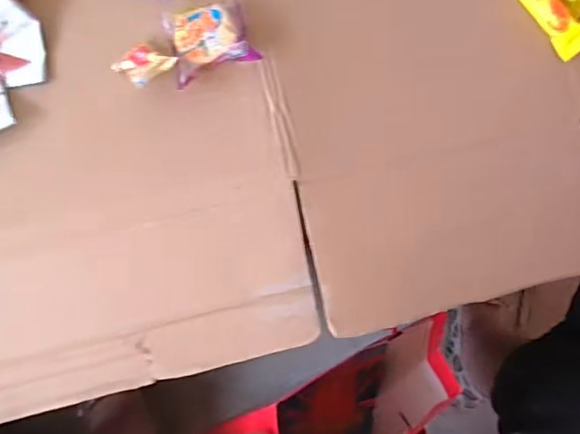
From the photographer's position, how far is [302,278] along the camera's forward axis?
1.225 feet

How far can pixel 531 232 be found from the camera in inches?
15.08

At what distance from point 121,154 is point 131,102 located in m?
0.036

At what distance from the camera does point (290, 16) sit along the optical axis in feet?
1.202

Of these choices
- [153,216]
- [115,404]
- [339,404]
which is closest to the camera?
[153,216]

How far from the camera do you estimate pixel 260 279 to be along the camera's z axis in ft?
1.234

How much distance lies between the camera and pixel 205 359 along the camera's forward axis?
1.226 ft

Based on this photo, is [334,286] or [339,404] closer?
[334,286]

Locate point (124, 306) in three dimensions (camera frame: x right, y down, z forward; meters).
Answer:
(-0.110, 0.060, 0.365)

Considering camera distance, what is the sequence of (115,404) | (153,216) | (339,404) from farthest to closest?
(115,404)
(339,404)
(153,216)

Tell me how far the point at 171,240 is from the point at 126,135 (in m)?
0.076

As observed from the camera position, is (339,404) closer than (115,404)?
Yes

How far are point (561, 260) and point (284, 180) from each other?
213 millimetres

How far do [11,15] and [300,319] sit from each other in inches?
11.02

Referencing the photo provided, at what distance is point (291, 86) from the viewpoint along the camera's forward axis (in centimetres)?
36.6

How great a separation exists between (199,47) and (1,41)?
0.132 m

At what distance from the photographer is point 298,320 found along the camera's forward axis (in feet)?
1.224

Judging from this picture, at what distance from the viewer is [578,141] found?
37.7 cm

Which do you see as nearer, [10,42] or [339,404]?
[10,42]

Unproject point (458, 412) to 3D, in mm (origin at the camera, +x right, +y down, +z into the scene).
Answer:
(250, 289, 775)

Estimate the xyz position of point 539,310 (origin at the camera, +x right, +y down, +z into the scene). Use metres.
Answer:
(0.394, 0.148, 0.811)

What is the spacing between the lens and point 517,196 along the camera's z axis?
15.13 inches
